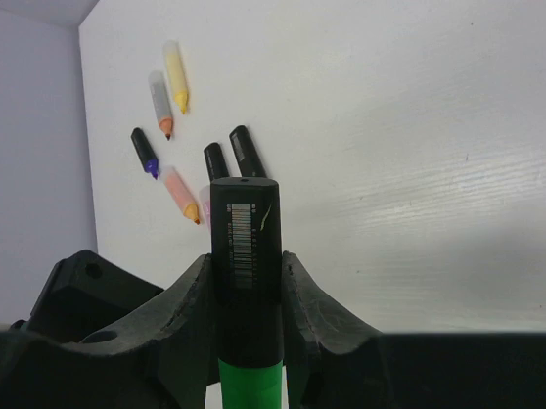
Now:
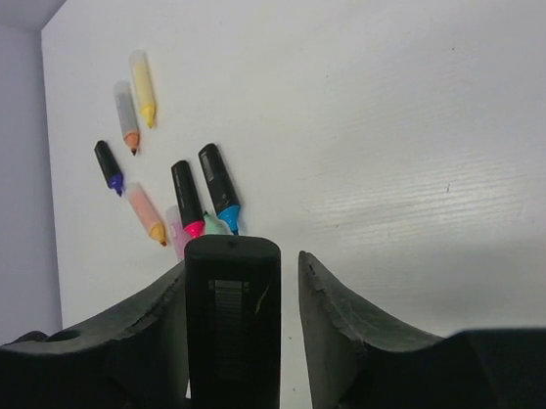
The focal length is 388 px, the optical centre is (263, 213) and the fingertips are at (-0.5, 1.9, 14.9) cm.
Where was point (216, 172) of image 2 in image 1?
[246, 152]
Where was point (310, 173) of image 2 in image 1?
[335, 149]
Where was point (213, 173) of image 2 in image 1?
[244, 153]
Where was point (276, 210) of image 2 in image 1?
[302, 187]
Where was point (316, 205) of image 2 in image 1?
[341, 179]
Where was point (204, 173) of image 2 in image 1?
[234, 154]
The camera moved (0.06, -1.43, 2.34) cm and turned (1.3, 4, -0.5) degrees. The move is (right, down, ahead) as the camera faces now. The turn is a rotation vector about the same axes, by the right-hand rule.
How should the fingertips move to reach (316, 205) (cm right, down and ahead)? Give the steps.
In image 1: (341, 179)
Lens distortion: small
With the camera's turn undone = (341, 179) rotated by (-1.3, -4, 0.5) degrees = (313, 189)
Parallax in y = 189 − 205 = -16 px
Pixels from centre = 189 − 213 = -24 px
Depth = (focal length × move down − pixels from centre × move ahead) ÷ parallax = (388 × (-1.43) − (-24) × 2.34) ÷ (-16) = (-554.84 − (-56.16)) ÷ (-16) = -498.68 ÷ (-16) = 31.2 cm
Right of the camera = (x − centre x) × depth ÷ focal length = (316 − 263) × 31.2 ÷ 388 = 4.3 cm
Down from the camera = (y − centre y) × depth ÷ focal length = (205 − 213) × 31.2 ÷ 388 = -0.6 cm
Offset = (right, down, depth) − fingertips = (4.3, -0.6, 31.2) − (-0.5, 1.9, 14.9) = (4.8, -2.5, 16.3) cm
Between the fingers? no
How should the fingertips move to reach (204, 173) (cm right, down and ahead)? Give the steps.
In image 1: (234, 154)
Lens distortion: small
With the camera's turn undone = (234, 154) rotated by (-1.3, -4, 0.5) degrees = (207, 162)
Parallax in y = 162 − 173 = -11 px
Pixels from centre = 162 − 213 = -51 px
Depth = (focal length × move down − pixels from centre × move ahead) ÷ parallax = (388 × (-1.43) − (-51) × 2.34) ÷ (-11) = (-554.84 − (-119.34)) ÷ (-11) = -435.5 ÷ (-11) = 39.6 cm
Right of the camera = (x − centre x) × depth ÷ focal length = (204 − 263) × 39.6 ÷ 388 = -6.0 cm
Down from the camera = (y − centre y) × depth ÷ focal length = (173 − 213) × 39.6 ÷ 388 = -4.1 cm
Offset = (right, down, depth) − fingertips = (-6.0, -4.1, 39.6) − (-0.5, 1.9, 14.9) = (-5.5, -6.0, 24.7) cm
Between the fingers? no
